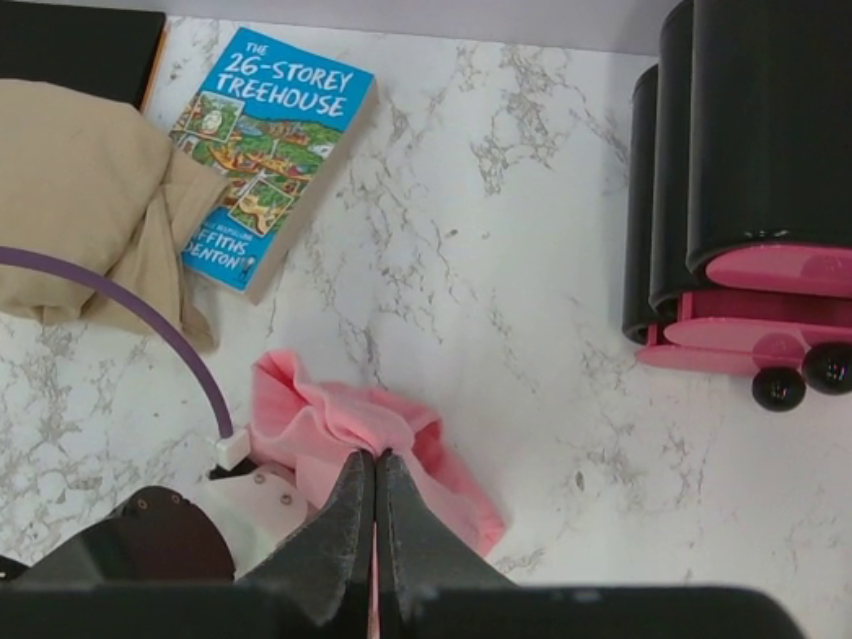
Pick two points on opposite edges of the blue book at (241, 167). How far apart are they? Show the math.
Real span ≈ 19.5 cm
Edge pixels: (187, 266), (306, 53)
Span in the image = √((306 − 187)² + (266 − 53)²) = 244 px
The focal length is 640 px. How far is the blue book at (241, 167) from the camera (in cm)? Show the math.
Distance = focal length × real span / span in the image = 640 × 19.5 / 244 = 51.1 cm
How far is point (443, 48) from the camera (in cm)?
52.1
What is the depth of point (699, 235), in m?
0.306
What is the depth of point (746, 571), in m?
0.416
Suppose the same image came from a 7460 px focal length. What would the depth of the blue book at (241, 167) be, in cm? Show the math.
Distance = focal length × real span / span in the image = 7460 × 19.5 / 244 = 596.2 cm
